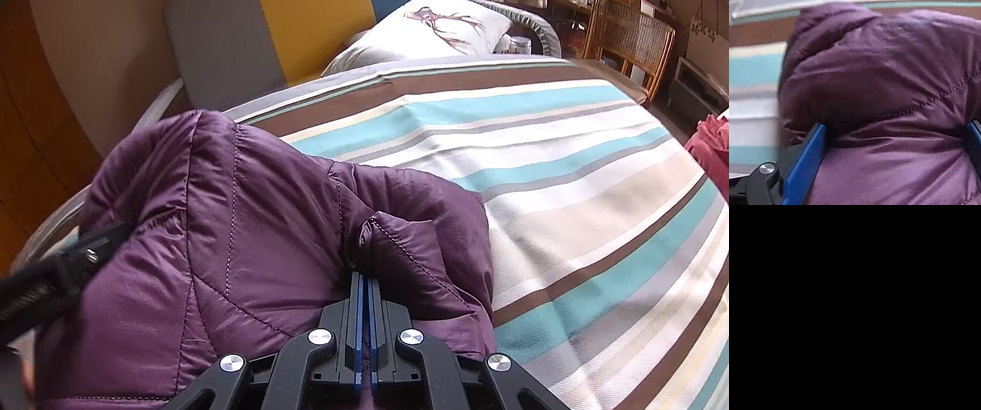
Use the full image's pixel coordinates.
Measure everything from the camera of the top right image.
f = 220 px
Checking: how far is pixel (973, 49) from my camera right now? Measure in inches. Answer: Roughly 4.5in from the viewpoint.
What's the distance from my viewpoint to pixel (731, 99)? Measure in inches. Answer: 8.0in.
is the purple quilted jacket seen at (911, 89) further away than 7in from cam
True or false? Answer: false
